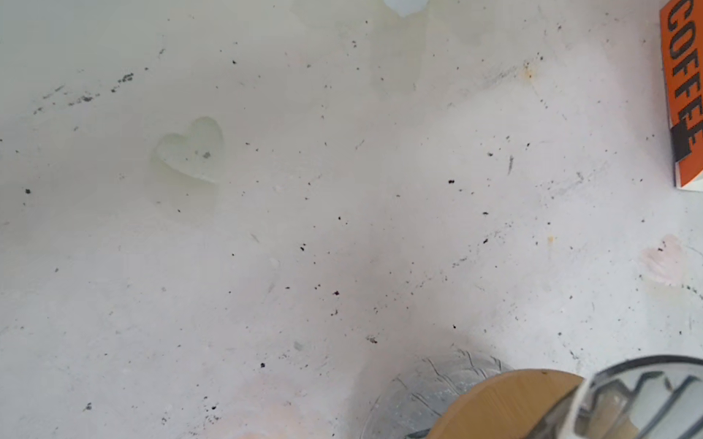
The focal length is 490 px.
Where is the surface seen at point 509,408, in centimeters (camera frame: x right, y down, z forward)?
(5.5, 6.2, 16.0)

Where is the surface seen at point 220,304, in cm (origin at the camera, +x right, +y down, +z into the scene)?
(-6.5, 4.2, 25.9)

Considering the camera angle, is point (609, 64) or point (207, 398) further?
point (609, 64)

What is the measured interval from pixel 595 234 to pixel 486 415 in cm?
19.1

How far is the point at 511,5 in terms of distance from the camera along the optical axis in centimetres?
33.1

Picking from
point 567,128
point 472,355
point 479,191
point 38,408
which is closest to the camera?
point 38,408

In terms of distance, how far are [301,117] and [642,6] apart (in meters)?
0.26

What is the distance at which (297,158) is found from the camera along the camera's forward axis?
0.28m

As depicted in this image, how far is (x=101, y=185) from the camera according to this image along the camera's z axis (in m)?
0.27

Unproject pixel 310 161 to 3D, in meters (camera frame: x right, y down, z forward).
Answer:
(-0.021, -0.029, 0.284)

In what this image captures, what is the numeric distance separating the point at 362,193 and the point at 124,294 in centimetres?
13.0

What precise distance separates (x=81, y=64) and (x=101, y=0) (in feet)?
0.12

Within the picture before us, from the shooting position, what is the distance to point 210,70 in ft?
0.94

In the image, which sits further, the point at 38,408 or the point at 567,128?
the point at 567,128

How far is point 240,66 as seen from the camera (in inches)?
11.45

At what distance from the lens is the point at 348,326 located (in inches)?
10.47

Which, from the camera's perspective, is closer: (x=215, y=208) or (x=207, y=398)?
(x=207, y=398)

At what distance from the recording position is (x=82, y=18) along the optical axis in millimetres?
284

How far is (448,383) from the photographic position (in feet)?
0.88

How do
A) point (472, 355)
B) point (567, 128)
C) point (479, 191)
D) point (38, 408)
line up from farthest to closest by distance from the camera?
point (567, 128) → point (479, 191) → point (472, 355) → point (38, 408)

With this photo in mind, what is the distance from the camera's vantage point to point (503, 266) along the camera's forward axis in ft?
0.94

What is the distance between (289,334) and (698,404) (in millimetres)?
189

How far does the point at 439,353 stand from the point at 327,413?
69mm
